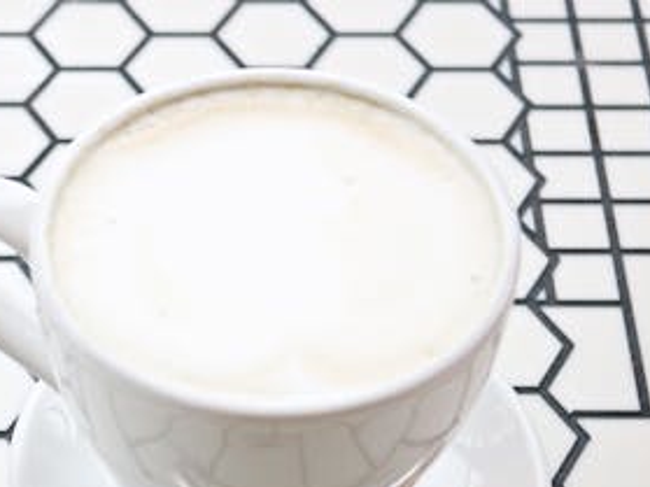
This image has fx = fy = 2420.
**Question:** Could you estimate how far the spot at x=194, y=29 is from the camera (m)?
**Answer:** Approximately 0.725 m.

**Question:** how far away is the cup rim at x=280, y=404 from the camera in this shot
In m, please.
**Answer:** It's 0.481 m away.

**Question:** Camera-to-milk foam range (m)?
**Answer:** It's 0.517 m away.

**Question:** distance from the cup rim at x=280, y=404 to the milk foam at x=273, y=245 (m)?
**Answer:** ~0.049 m

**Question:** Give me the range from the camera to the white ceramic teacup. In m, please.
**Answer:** 0.494 m.

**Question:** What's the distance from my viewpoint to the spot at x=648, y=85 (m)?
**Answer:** It's roughly 0.702 m from the lens.

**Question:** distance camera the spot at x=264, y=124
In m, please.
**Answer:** 0.544 m.

